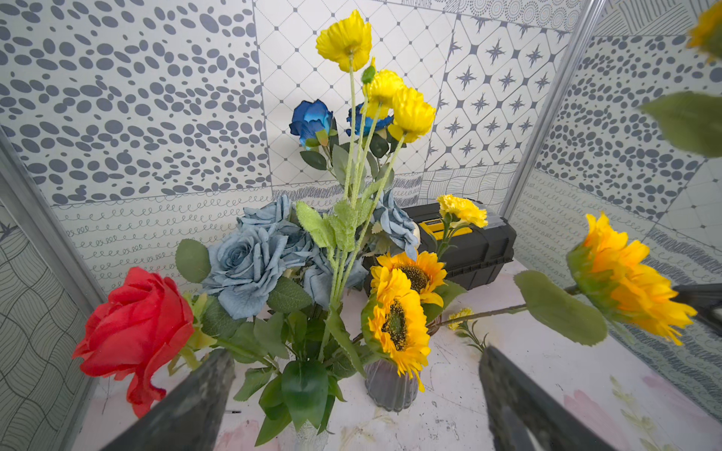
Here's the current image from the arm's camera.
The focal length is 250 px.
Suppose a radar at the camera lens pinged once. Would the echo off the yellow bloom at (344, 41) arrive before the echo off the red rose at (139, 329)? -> no
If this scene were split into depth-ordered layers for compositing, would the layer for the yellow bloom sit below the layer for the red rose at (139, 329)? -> yes
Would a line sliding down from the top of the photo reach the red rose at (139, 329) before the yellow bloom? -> no
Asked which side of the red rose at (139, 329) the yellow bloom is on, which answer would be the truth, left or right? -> right
